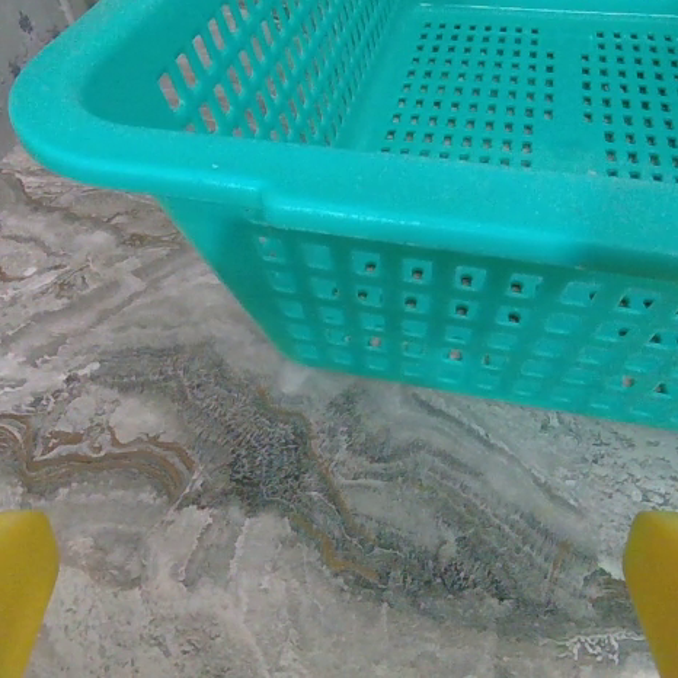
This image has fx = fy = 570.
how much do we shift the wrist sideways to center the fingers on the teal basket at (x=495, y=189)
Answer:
right: 2.2 centimeters
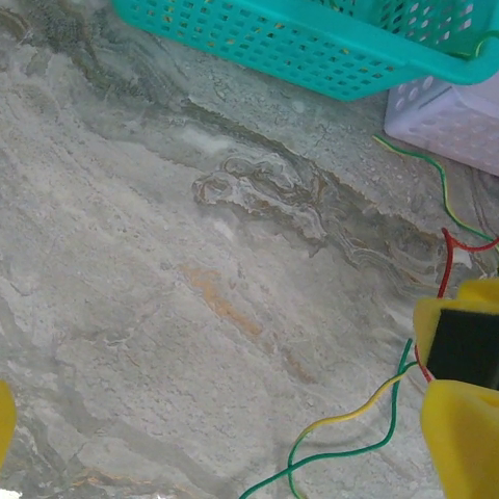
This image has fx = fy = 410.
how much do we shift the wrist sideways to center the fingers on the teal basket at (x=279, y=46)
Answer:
right: 3.9 centimeters
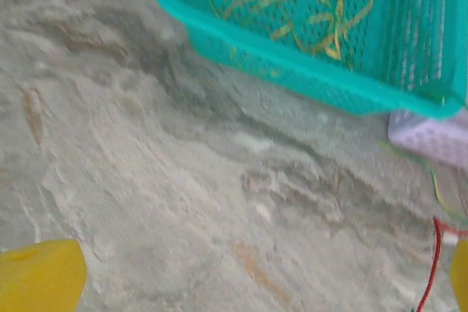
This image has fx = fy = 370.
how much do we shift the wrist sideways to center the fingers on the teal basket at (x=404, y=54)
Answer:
right: 14.1 centimeters
